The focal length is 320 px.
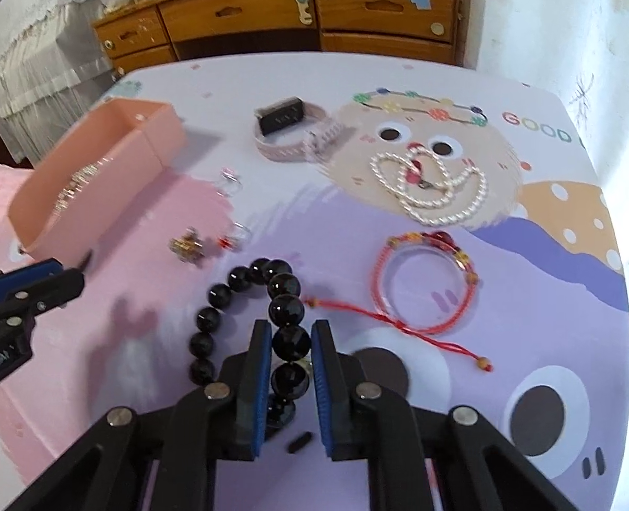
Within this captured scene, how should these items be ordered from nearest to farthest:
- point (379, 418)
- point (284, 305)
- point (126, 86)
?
point (379, 418)
point (284, 305)
point (126, 86)

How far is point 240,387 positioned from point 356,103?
0.27 metres

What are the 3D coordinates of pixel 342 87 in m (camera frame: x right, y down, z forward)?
(0.031, -0.170, 0.293)

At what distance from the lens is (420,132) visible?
245mm

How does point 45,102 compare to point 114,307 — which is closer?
point 114,307

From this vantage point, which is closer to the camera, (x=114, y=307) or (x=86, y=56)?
(x=114, y=307)

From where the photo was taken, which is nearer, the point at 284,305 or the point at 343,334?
the point at 284,305

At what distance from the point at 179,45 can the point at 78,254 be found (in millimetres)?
910

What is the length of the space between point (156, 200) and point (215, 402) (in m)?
0.22

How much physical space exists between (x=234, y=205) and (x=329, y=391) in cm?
17.4

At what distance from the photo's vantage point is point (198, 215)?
22.2 centimetres

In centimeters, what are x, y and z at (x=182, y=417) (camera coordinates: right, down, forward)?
(-2.9, 3.7, 6.1)

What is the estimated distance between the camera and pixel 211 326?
0.557 ft

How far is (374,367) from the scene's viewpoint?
15.6 centimetres

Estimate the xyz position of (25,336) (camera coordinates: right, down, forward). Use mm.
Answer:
(-118, 35, 88)

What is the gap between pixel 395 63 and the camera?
316 mm

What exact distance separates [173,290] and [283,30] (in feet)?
2.58

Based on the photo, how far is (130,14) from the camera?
0.67 meters

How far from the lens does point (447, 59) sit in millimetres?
621

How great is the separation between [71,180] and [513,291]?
0.41m

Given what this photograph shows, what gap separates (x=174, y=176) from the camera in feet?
0.82

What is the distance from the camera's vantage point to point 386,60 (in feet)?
1.06

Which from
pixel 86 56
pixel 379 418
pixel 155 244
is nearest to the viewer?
pixel 379 418
